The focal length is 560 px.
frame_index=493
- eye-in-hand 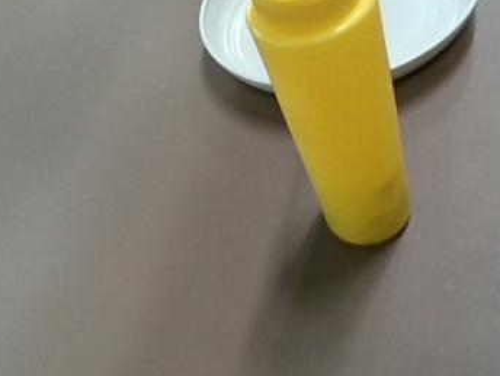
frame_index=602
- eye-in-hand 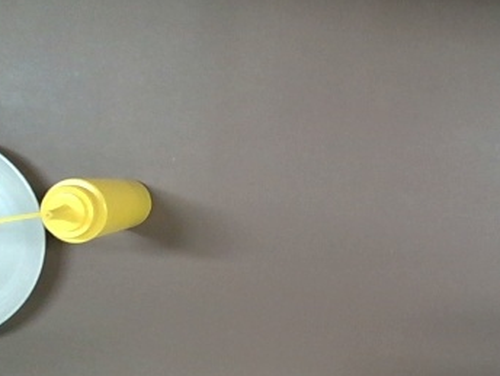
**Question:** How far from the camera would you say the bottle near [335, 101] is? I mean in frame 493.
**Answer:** Its depth is about 20.8 cm.

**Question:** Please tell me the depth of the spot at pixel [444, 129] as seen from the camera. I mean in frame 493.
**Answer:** The depth is 31.7 cm.

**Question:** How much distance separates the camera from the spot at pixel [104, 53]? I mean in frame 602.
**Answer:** Roughly 57.9 cm.

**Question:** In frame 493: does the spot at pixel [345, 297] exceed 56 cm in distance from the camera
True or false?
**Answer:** false

